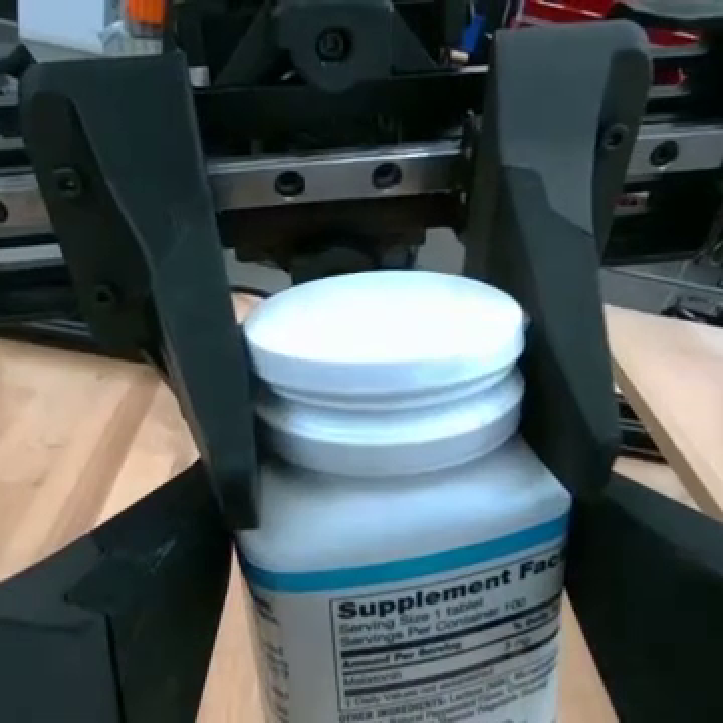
I want to point straight at the cap at (386, 346). In my camera view, up or down?
up

